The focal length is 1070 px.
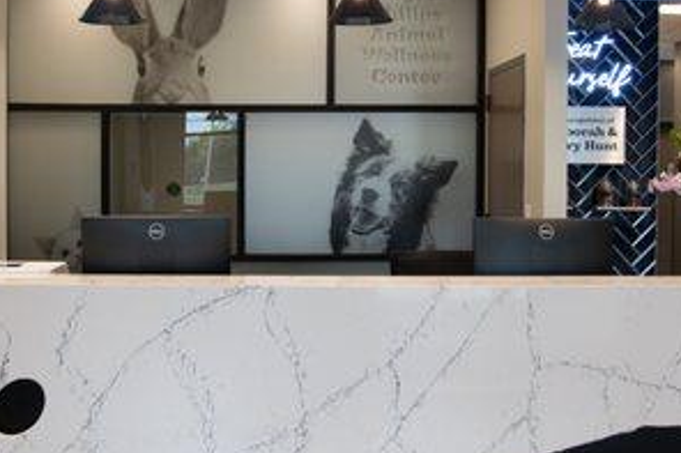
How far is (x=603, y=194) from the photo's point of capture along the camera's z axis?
776 cm

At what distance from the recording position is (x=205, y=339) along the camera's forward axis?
3.45 m

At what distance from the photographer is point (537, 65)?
5.74 m

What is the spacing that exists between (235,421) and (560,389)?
41.9 inches

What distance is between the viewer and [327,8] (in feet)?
23.0

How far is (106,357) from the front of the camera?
11.3 ft

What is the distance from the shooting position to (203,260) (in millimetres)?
3855

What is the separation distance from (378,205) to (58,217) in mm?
2106

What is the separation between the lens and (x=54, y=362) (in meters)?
3.44

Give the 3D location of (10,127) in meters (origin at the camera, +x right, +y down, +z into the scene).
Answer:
(-2.18, -0.65, 7.03)

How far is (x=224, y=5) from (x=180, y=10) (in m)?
0.29

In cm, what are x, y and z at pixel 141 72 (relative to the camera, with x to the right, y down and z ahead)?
(-130, -101, 698)

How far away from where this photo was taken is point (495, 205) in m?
6.75

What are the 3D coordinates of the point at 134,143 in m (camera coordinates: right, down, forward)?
(-1.35, -0.54, 7.02)

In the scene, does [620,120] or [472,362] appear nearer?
[472,362]

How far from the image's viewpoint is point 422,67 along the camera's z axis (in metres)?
7.07

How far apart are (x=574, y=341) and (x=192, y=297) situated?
1251mm

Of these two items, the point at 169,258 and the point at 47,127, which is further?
the point at 47,127

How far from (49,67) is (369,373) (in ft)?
14.1

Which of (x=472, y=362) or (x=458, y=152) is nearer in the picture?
(x=472, y=362)

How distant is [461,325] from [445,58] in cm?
384
